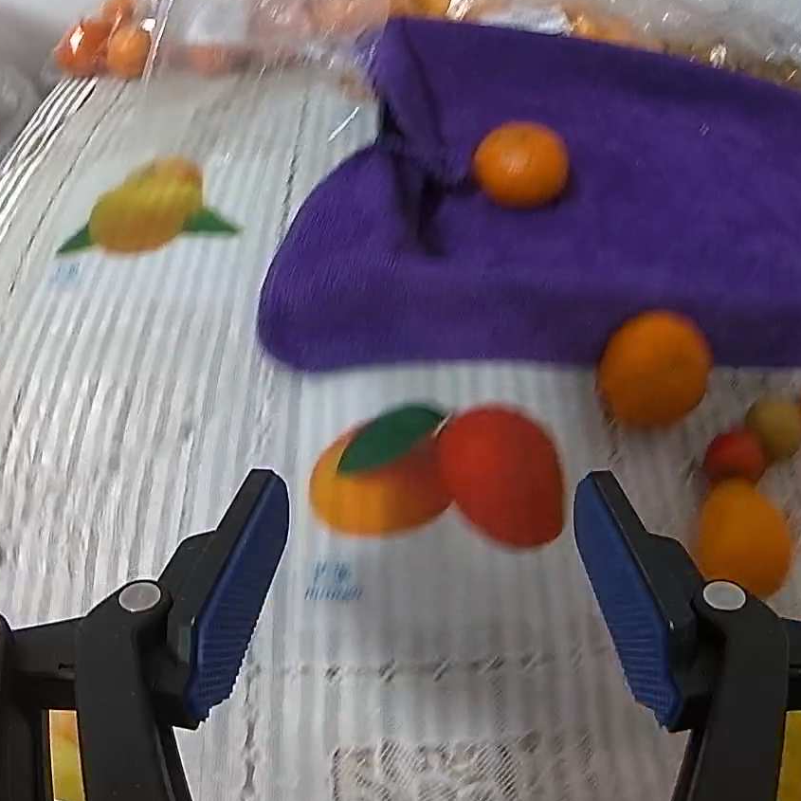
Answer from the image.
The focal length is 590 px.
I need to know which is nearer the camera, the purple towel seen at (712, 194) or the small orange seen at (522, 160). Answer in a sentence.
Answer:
In the comparison between the purple towel seen at (712, 194) and the small orange seen at (522, 160), the closer to the camera is the small orange.
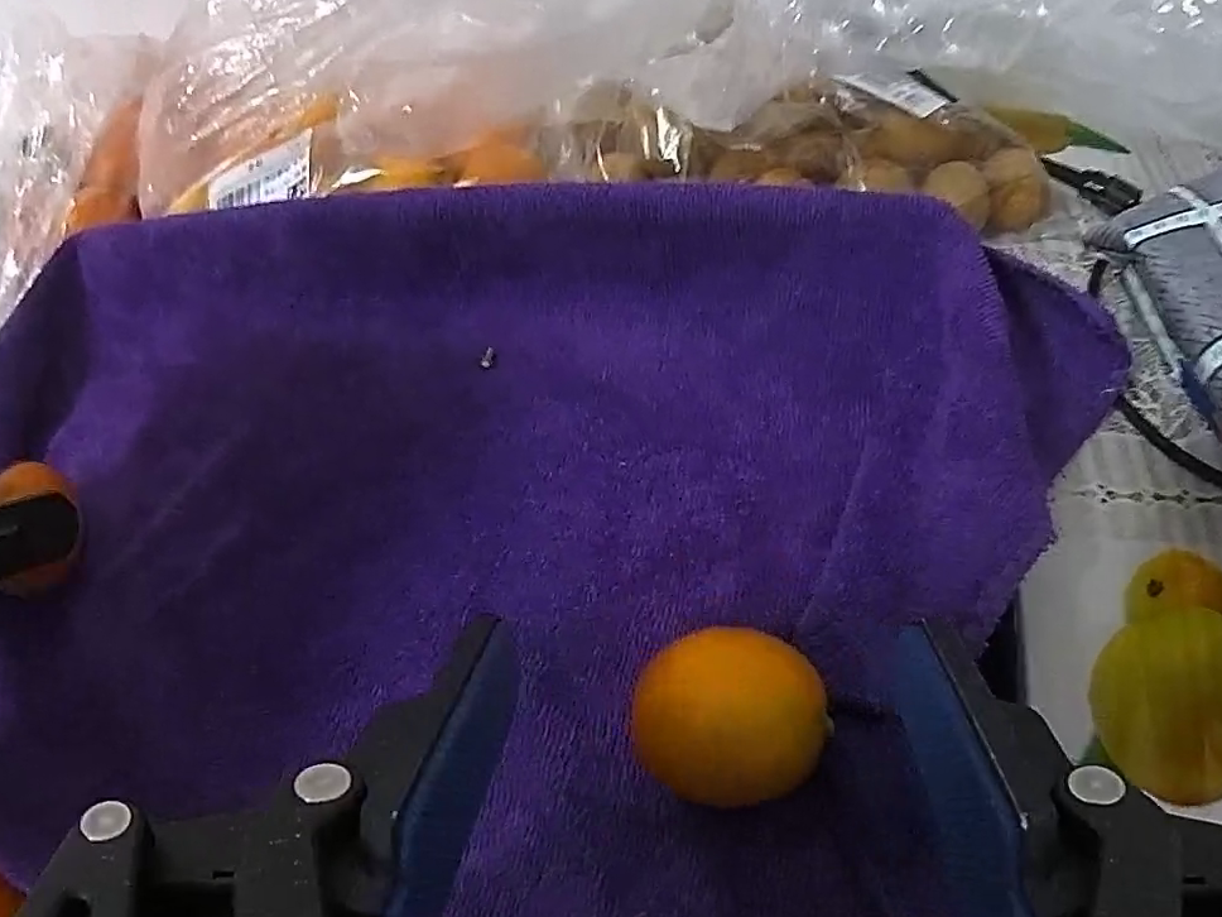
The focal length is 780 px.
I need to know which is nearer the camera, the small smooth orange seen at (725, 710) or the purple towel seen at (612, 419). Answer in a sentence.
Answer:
In the comparison between the small smooth orange seen at (725, 710) and the purple towel seen at (612, 419), the closer to the camera is the small smooth orange.
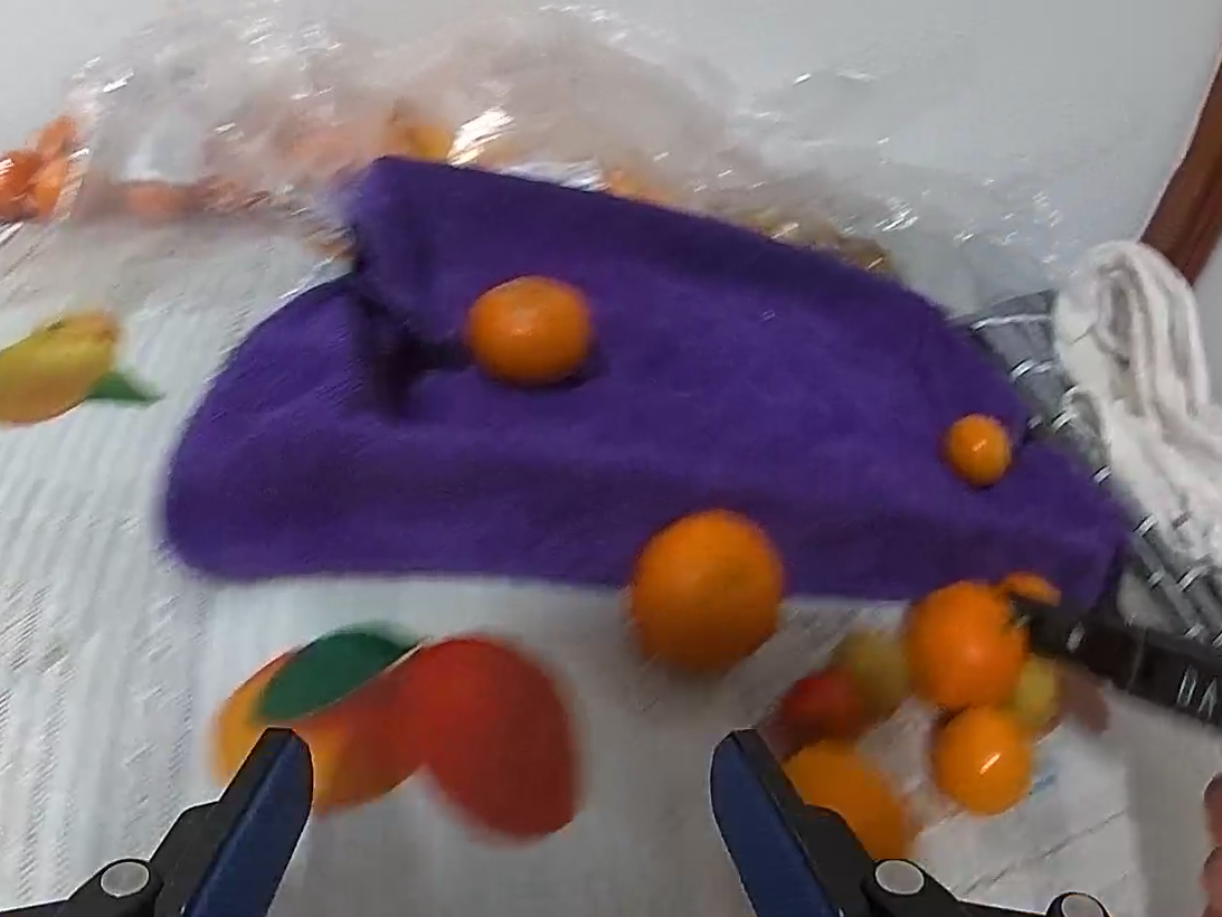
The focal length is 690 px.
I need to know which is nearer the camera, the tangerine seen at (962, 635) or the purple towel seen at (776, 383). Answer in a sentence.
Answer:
In the comparison between the tangerine seen at (962, 635) and the purple towel seen at (776, 383), the closer to the camera is the tangerine.
